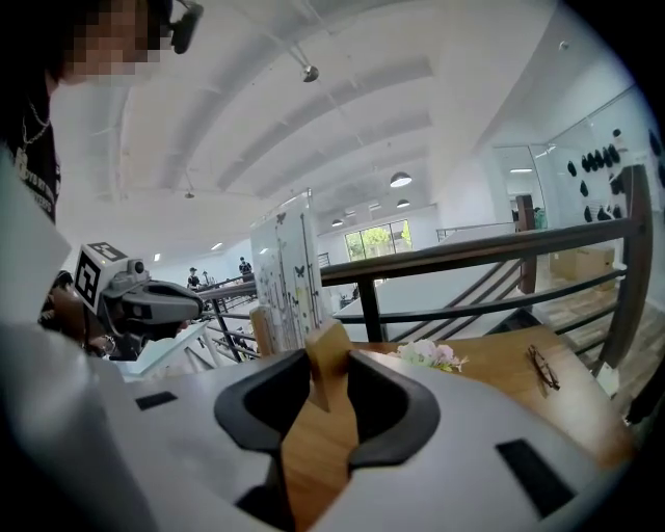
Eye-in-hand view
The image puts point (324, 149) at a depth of 3.31 m.
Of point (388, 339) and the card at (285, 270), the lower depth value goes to the card at (285, 270).
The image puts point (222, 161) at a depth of 2.73 m.
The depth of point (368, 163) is 4.04 m.
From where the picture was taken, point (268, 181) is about 4.04 m away.
